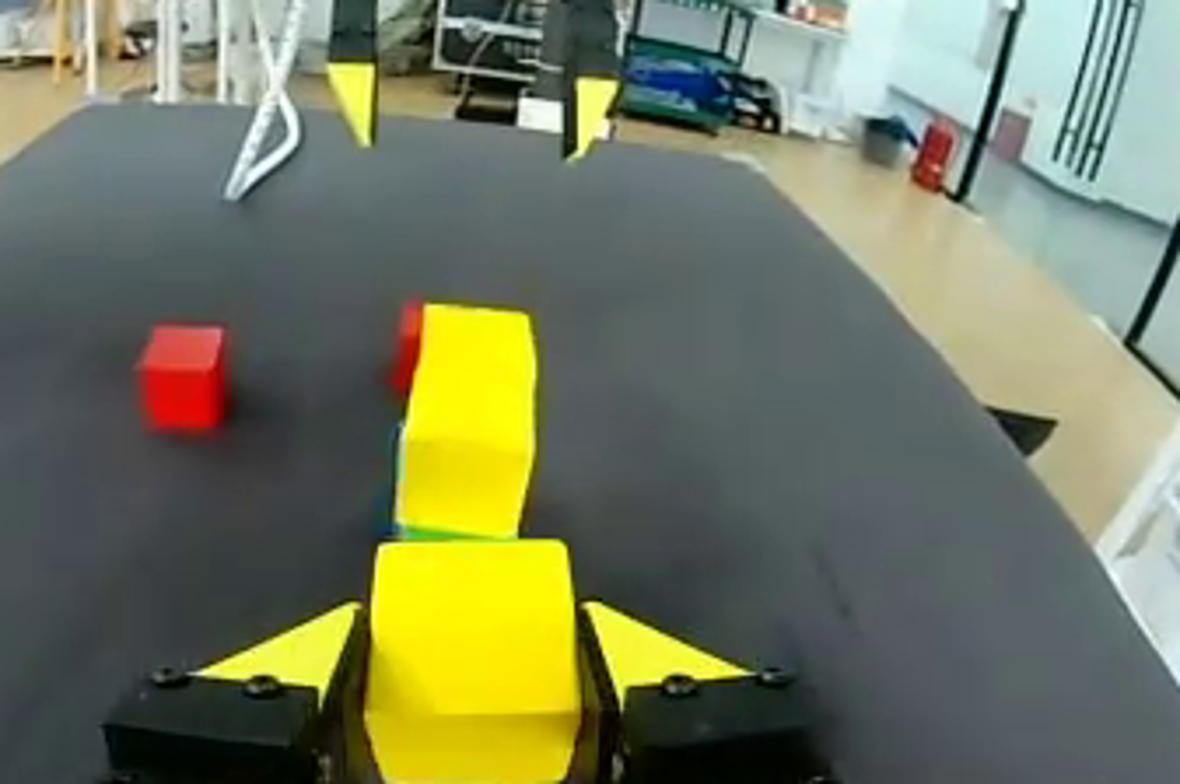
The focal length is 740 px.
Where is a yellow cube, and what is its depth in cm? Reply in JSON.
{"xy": [470, 414], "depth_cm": 17.2}
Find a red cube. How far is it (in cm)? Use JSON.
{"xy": [183, 362], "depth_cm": 27.0}
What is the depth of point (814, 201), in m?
3.286
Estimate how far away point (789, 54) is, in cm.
438.4
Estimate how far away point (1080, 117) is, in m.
2.882
